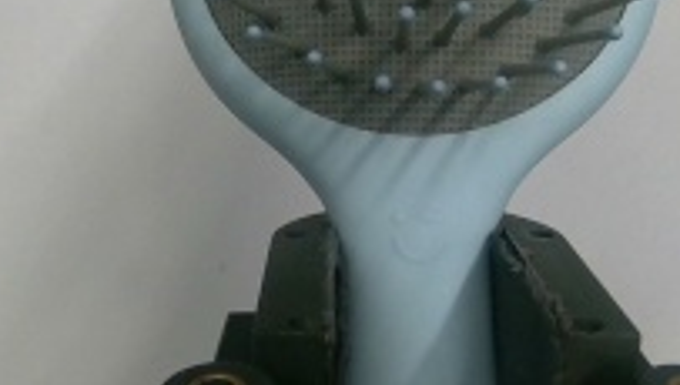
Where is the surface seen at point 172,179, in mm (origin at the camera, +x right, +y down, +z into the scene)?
(-52, -4, 227)

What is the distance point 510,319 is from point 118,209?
6.48 inches

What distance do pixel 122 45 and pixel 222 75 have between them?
0.528 ft

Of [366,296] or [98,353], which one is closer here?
[366,296]

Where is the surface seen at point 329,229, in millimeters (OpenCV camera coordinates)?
(-1, 5, 99)

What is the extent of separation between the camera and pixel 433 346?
9.0 cm

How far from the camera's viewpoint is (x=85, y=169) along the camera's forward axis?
0.231m

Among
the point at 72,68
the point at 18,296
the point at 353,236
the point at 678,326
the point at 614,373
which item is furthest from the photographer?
the point at 72,68

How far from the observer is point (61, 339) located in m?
0.214

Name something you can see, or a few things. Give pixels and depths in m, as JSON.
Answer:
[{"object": "pale blue hairbrush", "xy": [417, 41], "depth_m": 0.095}]

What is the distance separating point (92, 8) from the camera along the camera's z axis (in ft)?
0.820

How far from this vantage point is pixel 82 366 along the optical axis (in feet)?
0.691

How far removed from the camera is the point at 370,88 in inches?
3.75

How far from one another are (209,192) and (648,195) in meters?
0.130

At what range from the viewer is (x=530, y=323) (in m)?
0.080

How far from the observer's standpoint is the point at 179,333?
21.1 cm

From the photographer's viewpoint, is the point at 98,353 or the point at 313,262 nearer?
the point at 313,262

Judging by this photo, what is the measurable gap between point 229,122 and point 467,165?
0.483ft
